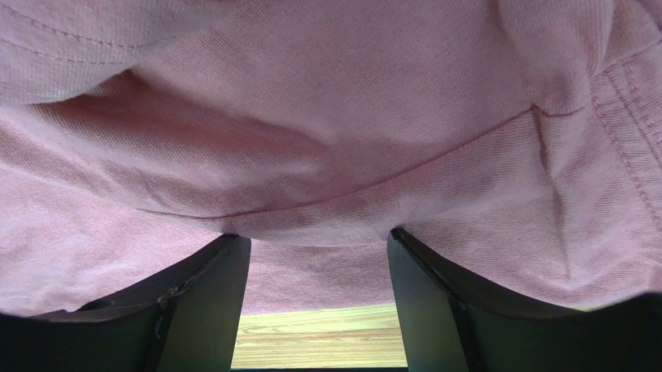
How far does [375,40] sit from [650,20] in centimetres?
6.1

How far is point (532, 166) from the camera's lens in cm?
11.3

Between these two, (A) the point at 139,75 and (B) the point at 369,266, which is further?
(B) the point at 369,266

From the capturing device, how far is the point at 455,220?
0.137 m

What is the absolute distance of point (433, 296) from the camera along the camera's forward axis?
0.088 m

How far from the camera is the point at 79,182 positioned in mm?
123

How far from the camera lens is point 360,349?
25.5 cm

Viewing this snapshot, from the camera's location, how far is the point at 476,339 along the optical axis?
0.064 metres

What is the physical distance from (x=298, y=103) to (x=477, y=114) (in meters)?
0.050

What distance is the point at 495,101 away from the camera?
0.101 meters

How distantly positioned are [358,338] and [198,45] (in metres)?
0.208

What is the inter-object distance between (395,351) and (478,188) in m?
0.176

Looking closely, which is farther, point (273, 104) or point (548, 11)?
point (273, 104)

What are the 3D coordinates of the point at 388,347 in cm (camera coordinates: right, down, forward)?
(3.9, 10.9, 24.6)

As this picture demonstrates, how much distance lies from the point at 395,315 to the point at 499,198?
0.376 feet

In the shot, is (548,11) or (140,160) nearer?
(548,11)

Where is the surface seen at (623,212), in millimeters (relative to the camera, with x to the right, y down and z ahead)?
(96, 9, 123)

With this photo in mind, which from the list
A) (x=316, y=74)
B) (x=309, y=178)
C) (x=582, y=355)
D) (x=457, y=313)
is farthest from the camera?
(x=309, y=178)

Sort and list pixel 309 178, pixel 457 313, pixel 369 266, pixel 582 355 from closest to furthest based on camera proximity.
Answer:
pixel 582 355 < pixel 457 313 < pixel 309 178 < pixel 369 266

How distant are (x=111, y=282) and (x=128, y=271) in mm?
20

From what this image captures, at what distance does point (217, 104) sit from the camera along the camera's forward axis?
0.349 ft

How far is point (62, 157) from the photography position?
115mm

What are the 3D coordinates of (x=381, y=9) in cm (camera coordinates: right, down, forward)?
(1.2, -4.0, 8.5)
